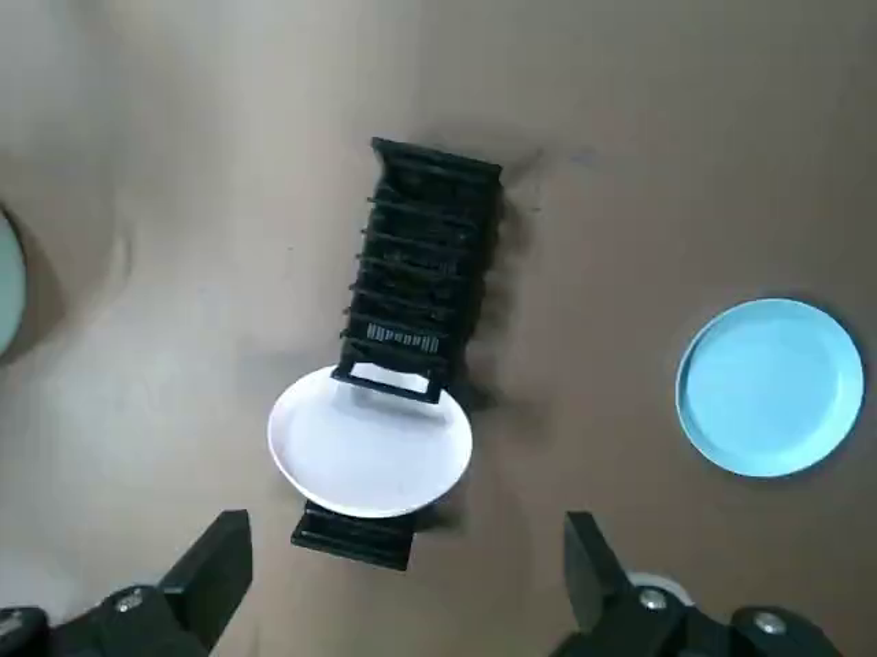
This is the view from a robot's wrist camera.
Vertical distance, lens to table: 55.5 centimeters
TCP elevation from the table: 40.9 centimeters
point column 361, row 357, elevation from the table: 4.0 centimeters
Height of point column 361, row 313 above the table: 4.4 centimeters
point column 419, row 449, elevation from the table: 7.8 centimeters
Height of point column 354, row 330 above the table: 4.5 centimeters
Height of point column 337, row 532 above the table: 6.3 centimeters
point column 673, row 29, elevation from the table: 0.0 centimeters
